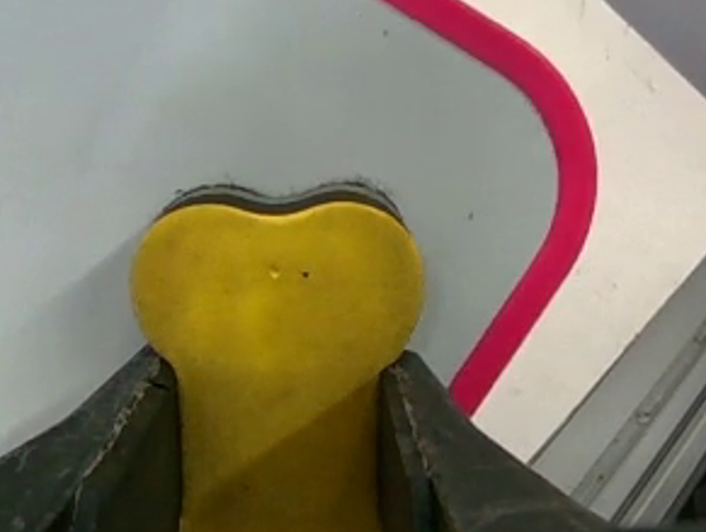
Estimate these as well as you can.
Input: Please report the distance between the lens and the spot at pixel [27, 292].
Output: 5.6 inches
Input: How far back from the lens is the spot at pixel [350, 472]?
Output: 5.3 inches
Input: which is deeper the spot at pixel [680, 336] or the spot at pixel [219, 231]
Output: The spot at pixel [680, 336]
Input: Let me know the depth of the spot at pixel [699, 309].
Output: 18.2 inches
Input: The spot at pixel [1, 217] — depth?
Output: 5.5 inches
